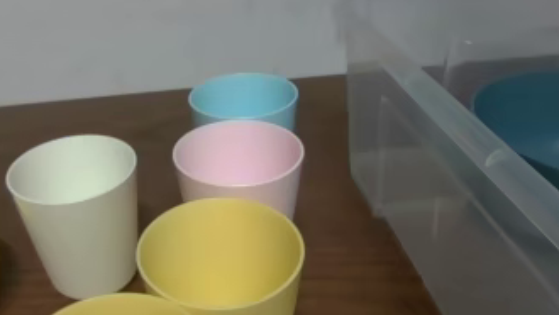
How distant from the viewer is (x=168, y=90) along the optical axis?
23.82 inches

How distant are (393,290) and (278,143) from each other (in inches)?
4.43

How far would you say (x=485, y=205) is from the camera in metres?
0.240

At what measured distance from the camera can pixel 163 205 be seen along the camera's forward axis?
1.365 feet

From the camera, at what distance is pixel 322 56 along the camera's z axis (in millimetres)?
622

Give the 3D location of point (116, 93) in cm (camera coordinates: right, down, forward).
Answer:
(-18.3, -7.1, 59.7)

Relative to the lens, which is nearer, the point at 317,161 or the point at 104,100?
the point at 317,161

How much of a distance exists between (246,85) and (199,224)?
163mm

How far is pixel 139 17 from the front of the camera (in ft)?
1.837

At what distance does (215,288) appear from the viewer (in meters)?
0.301

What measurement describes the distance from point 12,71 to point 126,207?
345 mm

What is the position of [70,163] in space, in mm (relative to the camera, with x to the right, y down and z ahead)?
(-136, 4, 340)

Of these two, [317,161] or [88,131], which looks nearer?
[317,161]

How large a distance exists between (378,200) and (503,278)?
0.530 ft

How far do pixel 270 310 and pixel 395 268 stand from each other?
5.93 inches

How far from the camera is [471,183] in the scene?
242mm

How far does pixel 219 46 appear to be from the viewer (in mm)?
593

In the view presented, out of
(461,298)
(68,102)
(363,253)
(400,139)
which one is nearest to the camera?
(461,298)

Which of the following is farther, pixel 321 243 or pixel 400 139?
pixel 321 243

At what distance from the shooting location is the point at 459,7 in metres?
0.426

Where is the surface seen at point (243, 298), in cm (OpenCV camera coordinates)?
(-2.1, 7.8, 30.3)

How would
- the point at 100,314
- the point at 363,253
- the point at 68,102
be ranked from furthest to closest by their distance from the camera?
the point at 68,102, the point at 363,253, the point at 100,314

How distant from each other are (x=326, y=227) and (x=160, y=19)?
11.83 inches
